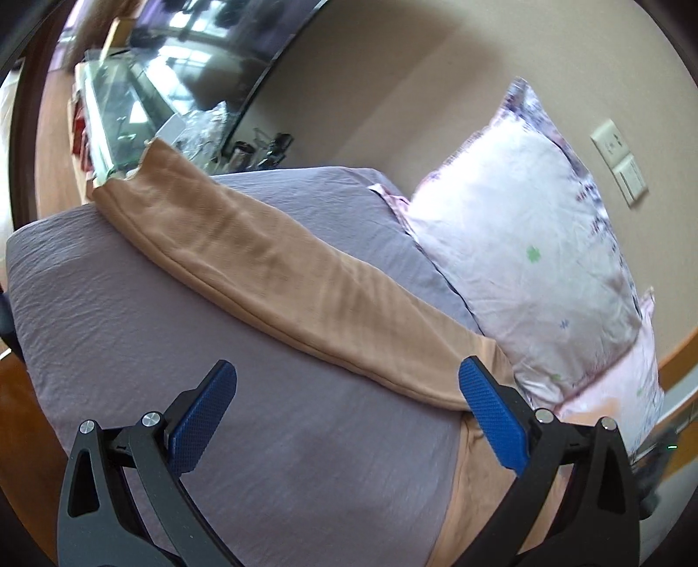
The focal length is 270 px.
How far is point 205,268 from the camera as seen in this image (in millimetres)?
132

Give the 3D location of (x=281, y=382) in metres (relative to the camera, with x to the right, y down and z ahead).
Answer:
(-0.035, 0.049, 0.135)

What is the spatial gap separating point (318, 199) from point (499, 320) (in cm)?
30.0

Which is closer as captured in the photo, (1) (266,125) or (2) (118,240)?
(2) (118,240)

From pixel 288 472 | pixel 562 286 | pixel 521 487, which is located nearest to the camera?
pixel 521 487

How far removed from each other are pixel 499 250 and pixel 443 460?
27.8 cm

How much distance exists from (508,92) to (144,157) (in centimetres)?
53.2

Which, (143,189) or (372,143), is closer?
(143,189)

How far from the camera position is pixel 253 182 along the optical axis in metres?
0.22

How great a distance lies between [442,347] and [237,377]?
17.8 centimetres

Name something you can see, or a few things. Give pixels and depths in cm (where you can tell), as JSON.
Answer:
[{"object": "wall switch plate", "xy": [616, 158]}, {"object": "white floral pillow", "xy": [537, 249], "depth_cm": 30.6}, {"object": "glass-topped table", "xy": [127, 105]}, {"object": "long tan stocking", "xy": [271, 266], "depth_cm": 16.5}, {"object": "grey-purple bed sheet", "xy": [175, 349], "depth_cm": 10.7}]

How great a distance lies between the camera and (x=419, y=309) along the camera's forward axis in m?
0.25

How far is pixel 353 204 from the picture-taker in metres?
0.31

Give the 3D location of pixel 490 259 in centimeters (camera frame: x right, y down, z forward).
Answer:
(20.0, -4.3, 33.4)

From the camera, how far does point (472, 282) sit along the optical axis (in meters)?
0.35

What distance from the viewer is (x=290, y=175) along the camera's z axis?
0.26m

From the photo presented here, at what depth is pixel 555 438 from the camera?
0.169ft

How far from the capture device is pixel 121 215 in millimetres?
110
